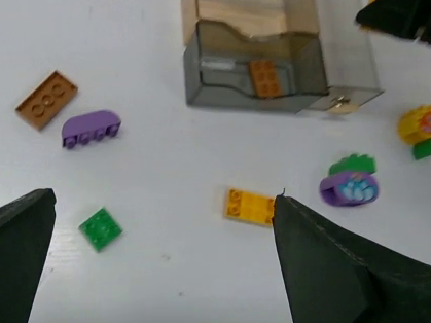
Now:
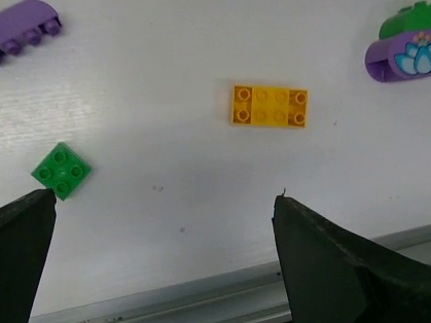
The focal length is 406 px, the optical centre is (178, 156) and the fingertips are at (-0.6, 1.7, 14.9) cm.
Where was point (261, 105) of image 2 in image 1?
[247, 205]
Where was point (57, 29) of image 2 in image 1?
[115, 133]
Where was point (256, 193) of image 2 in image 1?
[239, 273]
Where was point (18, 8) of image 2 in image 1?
[96, 114]
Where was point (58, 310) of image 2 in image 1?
out of view
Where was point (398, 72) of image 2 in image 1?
[341, 196]
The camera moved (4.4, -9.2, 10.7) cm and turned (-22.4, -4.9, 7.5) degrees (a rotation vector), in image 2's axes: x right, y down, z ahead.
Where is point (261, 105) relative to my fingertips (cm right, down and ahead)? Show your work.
In image 1: (247, 205)
Lens distortion: small
Corrected for the turn = (247, 205) rotated by (22.4, 4.9, -7.5) degrees = (282, 30)
Disparity in y = 30 − 105 = -75 px
Pixels from centre = 30 − 156 = -126 px
Depth = (focal length × move down − pixels from centre × move ahead) ÷ disparity = (406 × (-9.2) − (-126) × 10.7) ÷ (-75) = (-3735.2 − (-1348.2)) ÷ (-75) = -2387 ÷ (-75) = 31.8 cm
Right of the camera = (x − centre x) × depth ÷ focal length = (261 − 178) × 31.8 ÷ 406 = 6.5 cm
Down from the camera = (y − centre y) × depth ÷ focal length = (105 − 156) × 31.8 ÷ 406 = -4.0 cm
From the fingertips = (right, down, depth) − fingertips = (6.5, -4.0, 31.8) − (-0.6, 1.7, 14.9) = (7.1, -5.7, 16.9) cm
Between the fingers? no
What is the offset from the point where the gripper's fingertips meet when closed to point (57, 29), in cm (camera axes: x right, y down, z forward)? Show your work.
In image 1: (115, 133)
Lens distortion: small
Corrected for the turn = (115, 133) rotated by (22.4, 4.9, -7.5) degrees = (132, -30)
Disparity in x = 132 − 57 = 75 px
Pixels from centre = 132 − 178 = -46 px
Depth = (focal length × move right − pixels from centre × move ahead) ÷ disparity = (406 × 4.4 − (-46) × 10.7) ÷ 75 = (1786.4 − (-492.2)) ÷ 75 = 2278.6 ÷ 75 = 30.4 cm
Right of the camera = (x − centre x) × depth ÷ focal length = (57 − 178) × 30.4 ÷ 406 = -9.1 cm
Down from the camera = (y − centre y) × depth ÷ focal length = (29 − 156) × 30.4 ÷ 406 = -9.5 cm
From the fingertips = (right, down, depth) − fingertips = (-9.1, -9.5, 30.4) − (-0.6, 1.7, 14.9) = (-8.5, -11.2, 15.5) cm
Between the fingers? no
